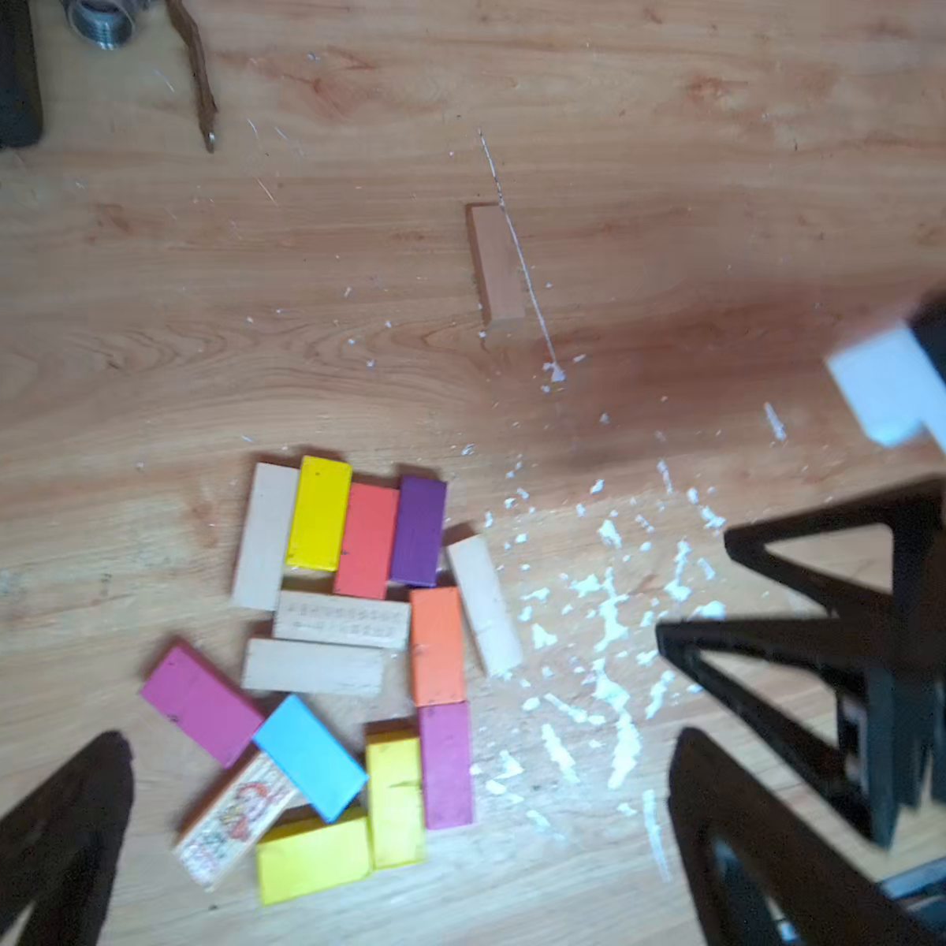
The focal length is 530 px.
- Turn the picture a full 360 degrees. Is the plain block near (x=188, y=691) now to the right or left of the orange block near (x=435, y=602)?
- left
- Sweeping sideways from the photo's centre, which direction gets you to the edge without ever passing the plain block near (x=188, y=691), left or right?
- right
